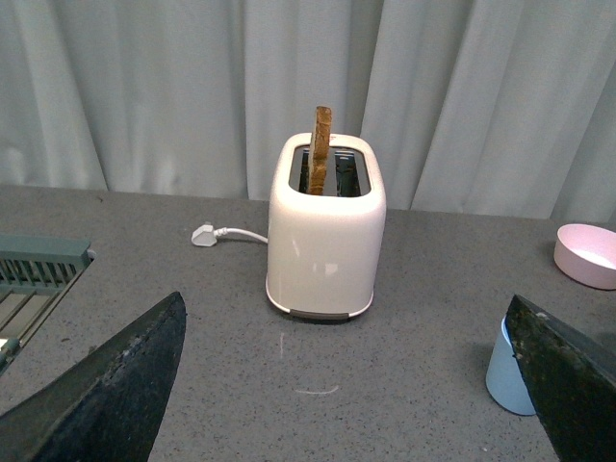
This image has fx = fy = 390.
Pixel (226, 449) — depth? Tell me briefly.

Relative to the camera, pixel (226, 449) sits at a depth of 13.4 inches.

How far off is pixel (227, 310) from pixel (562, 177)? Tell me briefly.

The straight-line distance between pixel (562, 177) and pixel (227, 310) is 24.1 inches.

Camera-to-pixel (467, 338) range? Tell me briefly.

From the lens, pixel (467, 338) is about 18.3 inches away.

